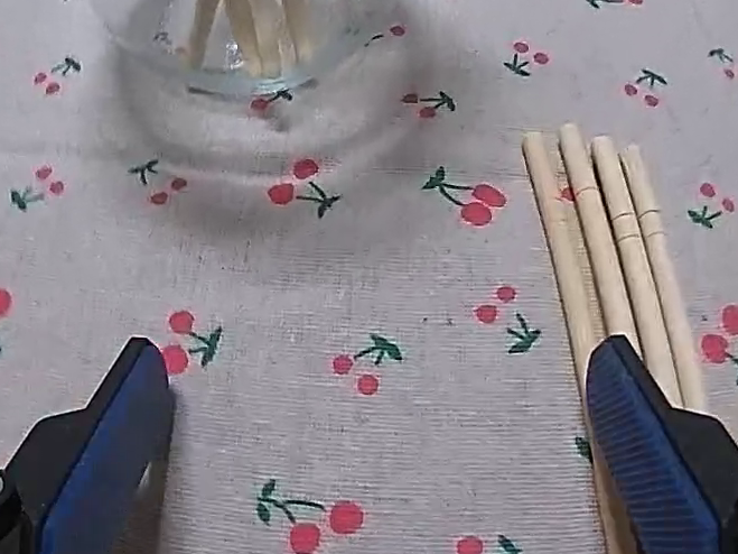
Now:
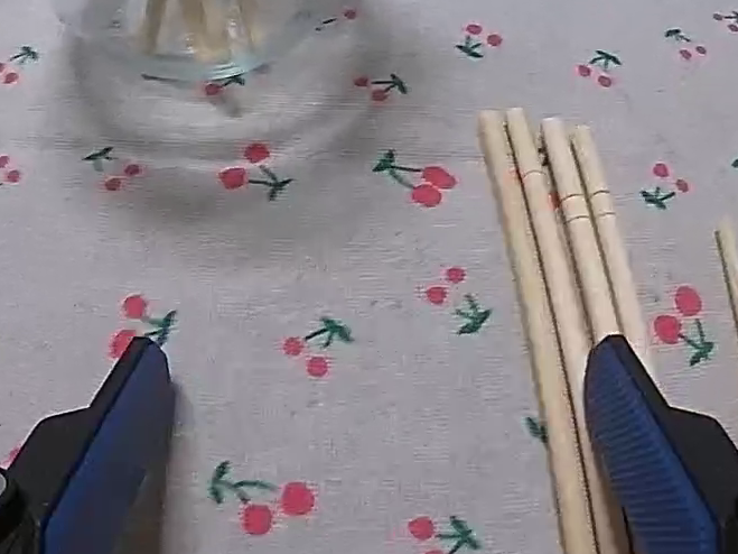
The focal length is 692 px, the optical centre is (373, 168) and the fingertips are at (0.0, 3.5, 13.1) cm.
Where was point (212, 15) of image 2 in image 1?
[262, 28]
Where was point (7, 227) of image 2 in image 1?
[49, 238]
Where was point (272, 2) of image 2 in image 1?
[319, 18]
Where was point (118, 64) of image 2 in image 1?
[163, 77]
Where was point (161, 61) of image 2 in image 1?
[208, 74]
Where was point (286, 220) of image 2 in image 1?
[335, 236]
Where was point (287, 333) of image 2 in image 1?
[336, 350]
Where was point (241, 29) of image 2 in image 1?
[289, 44]
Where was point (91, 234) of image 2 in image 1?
[136, 247]
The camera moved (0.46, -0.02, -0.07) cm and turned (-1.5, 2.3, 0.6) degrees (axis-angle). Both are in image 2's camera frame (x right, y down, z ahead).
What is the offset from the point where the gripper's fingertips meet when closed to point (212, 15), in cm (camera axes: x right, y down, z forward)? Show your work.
Same point in image 1: (262, 28)
Lens distortion: too large to triangulate
Estimated depth ≈ 14.8 cm
Right of the camera ≈ -3.6 cm
Down from the camera ≈ -3.4 cm
From the fingertips = (right, down, depth) − fingertips = (-3.6, -3.4, 14.8) − (0.0, 3.5, 13.1) = (-3.6, -6.9, 1.7) cm
Between the fingers? no
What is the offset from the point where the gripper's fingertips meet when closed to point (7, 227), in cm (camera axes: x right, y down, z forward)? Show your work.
Same point in image 1: (49, 238)
Lens distortion: too large to triangulate
Estimated depth ≈ 14.1 cm
Right of the camera ≈ -8.3 cm
Down from the camera ≈ 1.3 cm
From the fingertips = (right, down, depth) − fingertips = (-8.3, 1.3, 14.1) − (0.0, 3.5, 13.1) = (-8.3, -2.2, 1.0) cm
Between the fingers? no
